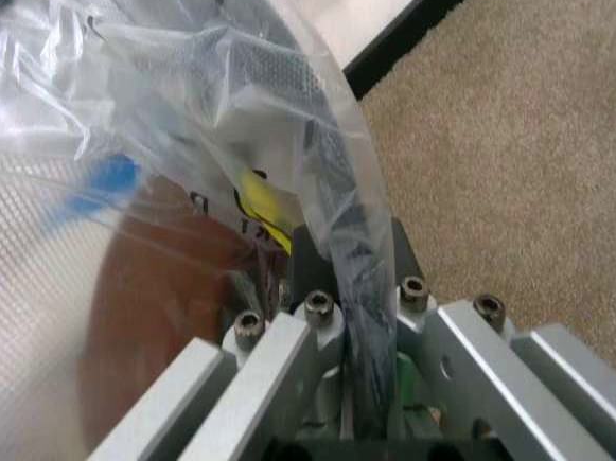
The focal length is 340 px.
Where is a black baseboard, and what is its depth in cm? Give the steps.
Pixel: (384, 42)
Endpoints: (412, 3), (434, 26)
Apparent size = √((434 − 412)² + (26 − 3)²) = 32 px
True size ≈ 4.5 cm
Depth = focal length × true size / apparent size = 340 × 4.5 / 32 = 47.8 cm
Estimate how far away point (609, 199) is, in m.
0.320
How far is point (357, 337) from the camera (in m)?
0.093
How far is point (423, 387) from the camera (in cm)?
8.9
